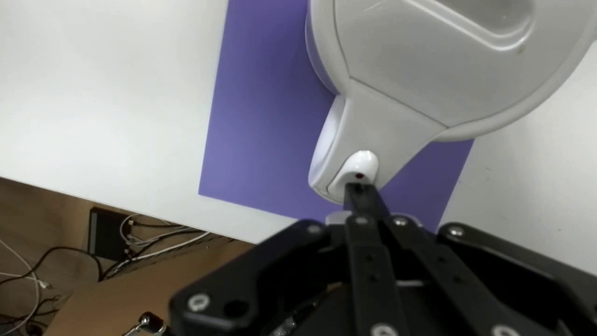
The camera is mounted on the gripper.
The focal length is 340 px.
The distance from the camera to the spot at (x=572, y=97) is 32.0 cm.
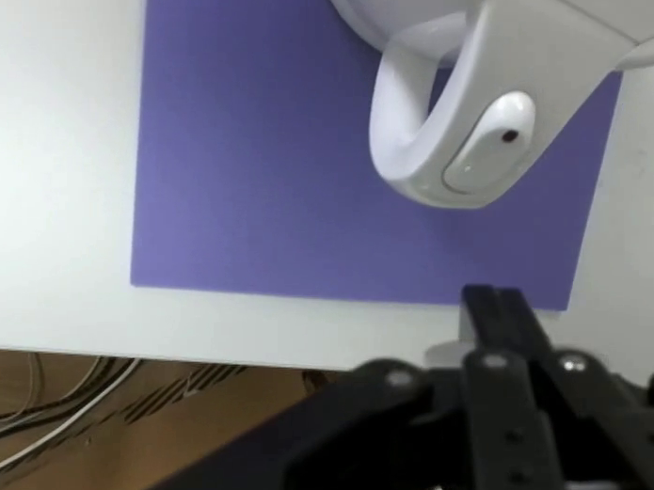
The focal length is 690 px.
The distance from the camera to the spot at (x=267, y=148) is 36.5 cm.
